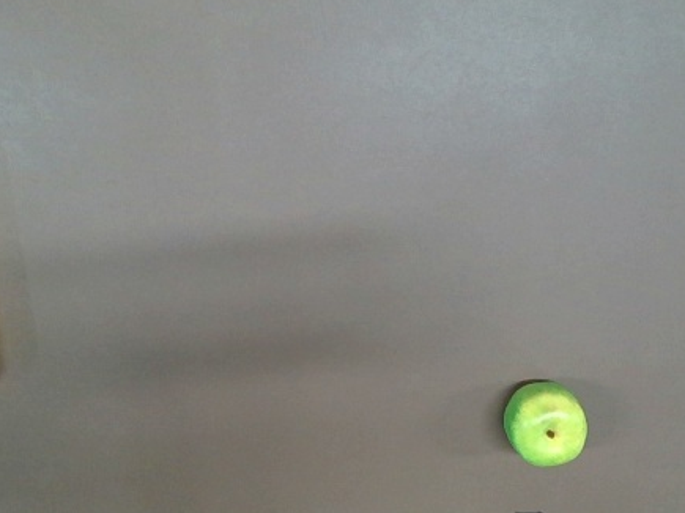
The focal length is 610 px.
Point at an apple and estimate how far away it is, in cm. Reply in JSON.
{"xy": [545, 416], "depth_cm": 58.1}
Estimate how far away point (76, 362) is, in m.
0.642
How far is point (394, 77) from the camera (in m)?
0.555
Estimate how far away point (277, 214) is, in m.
0.593
